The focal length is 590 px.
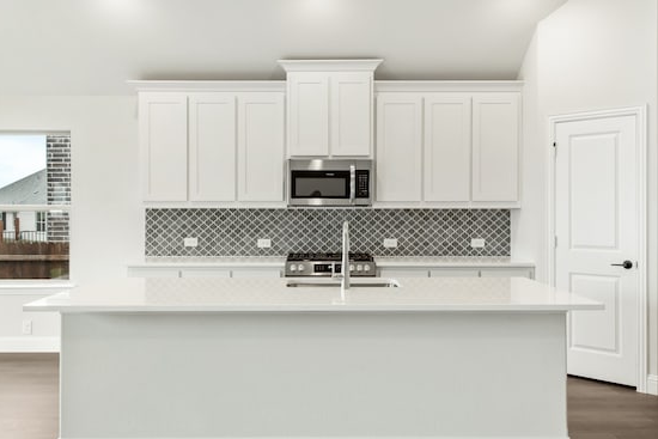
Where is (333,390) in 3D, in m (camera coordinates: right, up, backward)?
(0.02, -0.85, -2.91)

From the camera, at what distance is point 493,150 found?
5177mm

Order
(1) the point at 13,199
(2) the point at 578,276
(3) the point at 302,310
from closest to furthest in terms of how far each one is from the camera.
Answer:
(3) the point at 302,310
(2) the point at 578,276
(1) the point at 13,199

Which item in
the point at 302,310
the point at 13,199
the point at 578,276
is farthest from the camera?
the point at 13,199

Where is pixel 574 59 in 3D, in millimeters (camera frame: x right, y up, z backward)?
(1903, 1241, -4587)

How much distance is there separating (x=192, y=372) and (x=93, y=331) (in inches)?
20.7

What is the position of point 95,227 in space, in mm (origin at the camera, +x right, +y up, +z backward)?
(-2175, -78, -5413)

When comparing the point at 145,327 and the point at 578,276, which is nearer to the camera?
the point at 145,327

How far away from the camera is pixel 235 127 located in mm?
5142

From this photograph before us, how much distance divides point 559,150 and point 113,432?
376 cm

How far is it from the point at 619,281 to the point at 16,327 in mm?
5131

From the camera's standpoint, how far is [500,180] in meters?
5.17

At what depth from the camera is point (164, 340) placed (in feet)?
9.50

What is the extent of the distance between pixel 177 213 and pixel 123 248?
59 cm

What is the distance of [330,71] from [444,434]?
3.21 meters

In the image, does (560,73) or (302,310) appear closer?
(302,310)

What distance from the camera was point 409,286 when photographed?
3.21m

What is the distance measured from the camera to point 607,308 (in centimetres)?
439

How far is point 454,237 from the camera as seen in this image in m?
5.53

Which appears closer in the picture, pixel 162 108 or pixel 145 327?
pixel 145 327

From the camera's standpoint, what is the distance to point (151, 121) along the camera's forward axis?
201 inches

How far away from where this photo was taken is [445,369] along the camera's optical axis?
2921mm

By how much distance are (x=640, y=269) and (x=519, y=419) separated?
75.2 inches
